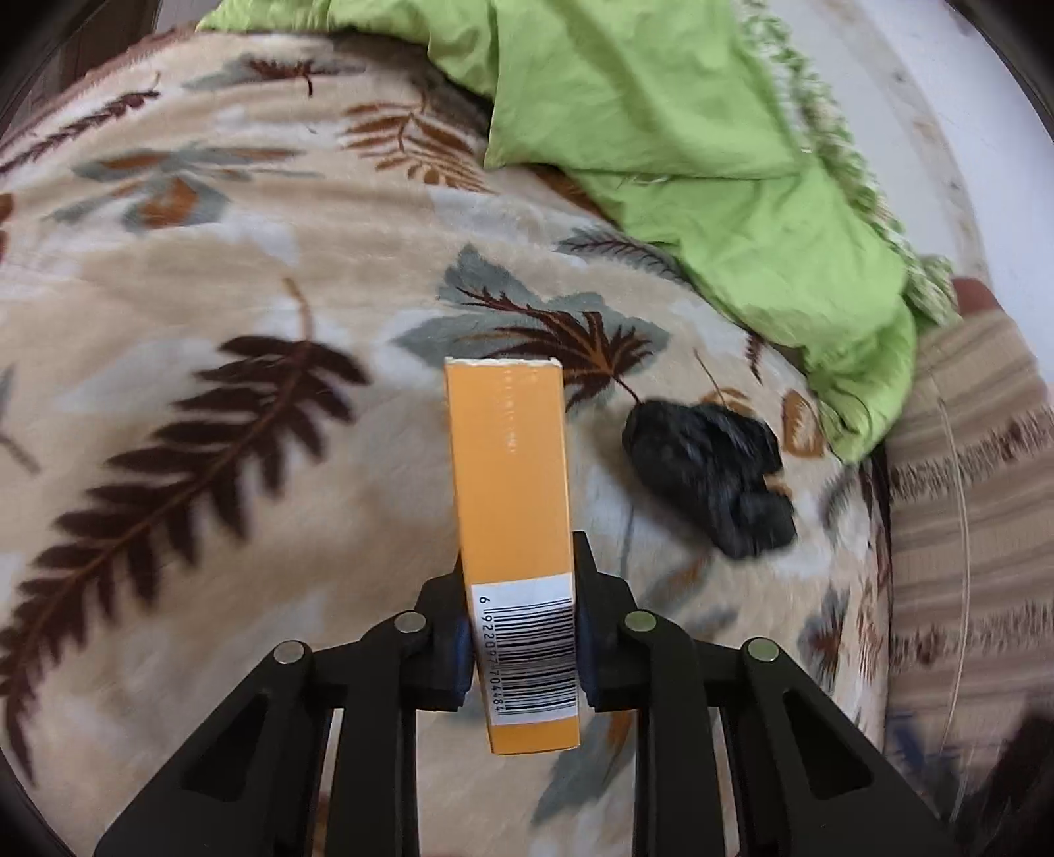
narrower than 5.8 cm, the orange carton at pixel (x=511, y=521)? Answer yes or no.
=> yes
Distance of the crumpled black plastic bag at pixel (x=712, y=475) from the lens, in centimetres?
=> Approximately 16.5 cm.
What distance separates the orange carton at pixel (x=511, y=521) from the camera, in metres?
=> Its depth is about 0.082 m.
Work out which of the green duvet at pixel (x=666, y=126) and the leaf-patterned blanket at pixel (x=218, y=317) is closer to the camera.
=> It's the leaf-patterned blanket.
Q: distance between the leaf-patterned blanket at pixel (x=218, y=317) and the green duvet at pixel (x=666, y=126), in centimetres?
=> Estimated: 33.7 cm.
